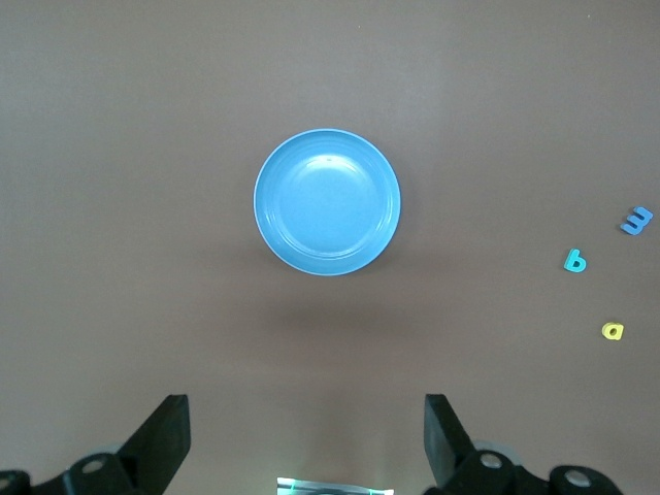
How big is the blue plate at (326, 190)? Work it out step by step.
Physical size ≈ 19.5 cm
Edge pixels: (326, 129), (326, 274)
Size in the image = 274 - 129 = 145 px
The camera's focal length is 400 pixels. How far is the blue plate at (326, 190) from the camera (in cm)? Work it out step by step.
Distance = focal length × physical size / size in the image = 400 × 19.5 / 145 = 53.8 cm
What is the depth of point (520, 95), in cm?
51.8
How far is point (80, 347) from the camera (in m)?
0.628
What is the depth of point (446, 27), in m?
0.505
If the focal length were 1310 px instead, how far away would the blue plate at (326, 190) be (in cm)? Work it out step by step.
Distance = focal length × physical size / size in the image = 1310 × 19.5 / 145 = 176.2 cm
